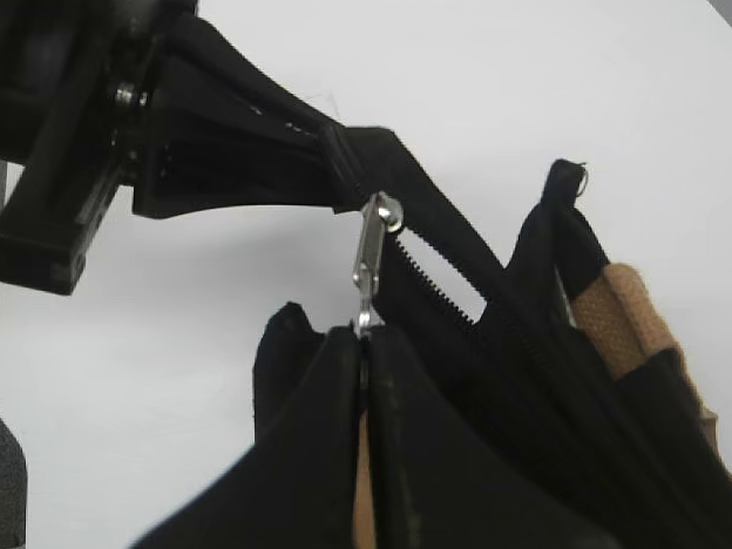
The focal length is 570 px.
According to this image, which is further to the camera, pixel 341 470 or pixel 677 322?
pixel 677 322

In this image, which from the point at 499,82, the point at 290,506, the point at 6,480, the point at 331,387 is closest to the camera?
the point at 290,506

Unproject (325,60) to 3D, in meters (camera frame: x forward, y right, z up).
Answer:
(0.472, -0.033, 0.177)

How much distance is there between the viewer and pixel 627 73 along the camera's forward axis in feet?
1.44

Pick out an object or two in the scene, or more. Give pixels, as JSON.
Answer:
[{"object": "zip track", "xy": [426, 278]}]

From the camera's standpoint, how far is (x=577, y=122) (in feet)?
1.38

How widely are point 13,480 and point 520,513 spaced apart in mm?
358

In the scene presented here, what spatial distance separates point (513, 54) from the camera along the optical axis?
0.46m

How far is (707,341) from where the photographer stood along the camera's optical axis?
341 mm

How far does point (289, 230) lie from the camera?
1.295 feet

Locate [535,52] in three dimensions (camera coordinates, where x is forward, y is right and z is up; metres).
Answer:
(0.459, 0.136, 0.179)

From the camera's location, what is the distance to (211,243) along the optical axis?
39.7 cm

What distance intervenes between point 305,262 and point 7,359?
0.646 feet

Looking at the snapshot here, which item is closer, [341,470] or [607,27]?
[341,470]

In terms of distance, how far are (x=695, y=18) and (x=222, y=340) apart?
0.45 m

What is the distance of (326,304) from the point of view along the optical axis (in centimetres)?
36.5

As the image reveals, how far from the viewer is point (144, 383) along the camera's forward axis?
0.36 metres

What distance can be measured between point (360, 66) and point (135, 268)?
236 millimetres
